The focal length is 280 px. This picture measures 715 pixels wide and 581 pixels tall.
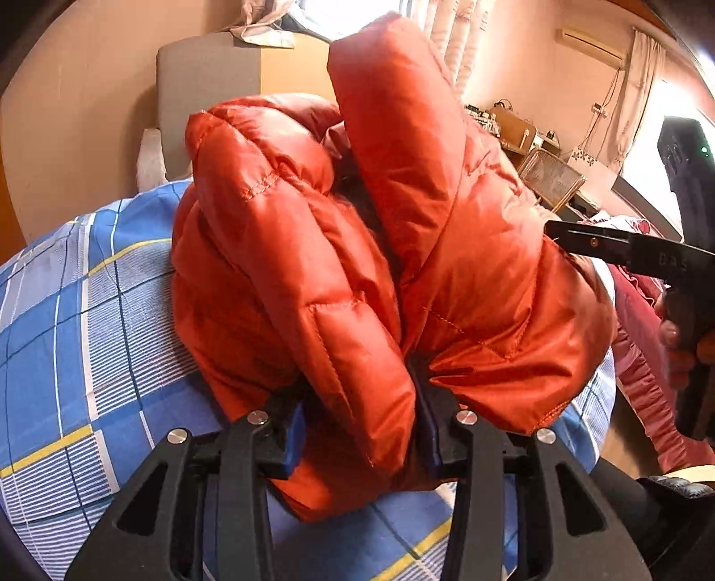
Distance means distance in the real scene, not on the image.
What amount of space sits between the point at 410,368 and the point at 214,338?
0.09 metres

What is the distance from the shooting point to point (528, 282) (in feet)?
0.33

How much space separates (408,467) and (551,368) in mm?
72

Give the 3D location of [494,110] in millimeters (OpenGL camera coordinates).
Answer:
(1154, 1600, -1713)

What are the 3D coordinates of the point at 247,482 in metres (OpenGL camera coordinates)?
(-0.026, -0.043, -0.051)

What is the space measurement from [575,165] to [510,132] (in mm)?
996

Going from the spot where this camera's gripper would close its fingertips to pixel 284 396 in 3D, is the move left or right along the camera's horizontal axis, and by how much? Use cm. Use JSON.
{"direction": "left", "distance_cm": 2.5}

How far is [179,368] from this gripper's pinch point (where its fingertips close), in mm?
106

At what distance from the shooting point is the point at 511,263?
0.10 m

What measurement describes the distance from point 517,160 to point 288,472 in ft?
7.14

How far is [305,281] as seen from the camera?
75 millimetres

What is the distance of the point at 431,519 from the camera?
10.3 cm

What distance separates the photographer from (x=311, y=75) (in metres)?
0.77

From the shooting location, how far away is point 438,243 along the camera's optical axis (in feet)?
0.30

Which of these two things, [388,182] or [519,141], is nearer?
[388,182]

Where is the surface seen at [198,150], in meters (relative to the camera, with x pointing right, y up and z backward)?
(-0.060, 0.057, -0.081)

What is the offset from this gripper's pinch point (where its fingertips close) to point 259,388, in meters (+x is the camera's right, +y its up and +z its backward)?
(-0.044, -0.005, 0.016)

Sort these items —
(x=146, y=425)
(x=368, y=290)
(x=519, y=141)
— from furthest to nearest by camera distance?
(x=519, y=141)
(x=146, y=425)
(x=368, y=290)

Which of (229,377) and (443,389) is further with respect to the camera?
(229,377)

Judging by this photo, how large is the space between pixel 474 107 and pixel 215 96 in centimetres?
192.9

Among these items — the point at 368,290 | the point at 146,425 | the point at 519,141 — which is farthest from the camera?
the point at 519,141

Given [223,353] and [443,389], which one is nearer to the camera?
[443,389]

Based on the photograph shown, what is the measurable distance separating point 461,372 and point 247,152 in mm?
110

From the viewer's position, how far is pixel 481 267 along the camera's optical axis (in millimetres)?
94

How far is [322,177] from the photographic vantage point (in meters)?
0.09

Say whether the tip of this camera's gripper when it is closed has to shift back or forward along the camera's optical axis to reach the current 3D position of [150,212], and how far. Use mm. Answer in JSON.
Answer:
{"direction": "forward", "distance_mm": 86}

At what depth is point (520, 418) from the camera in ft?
0.29
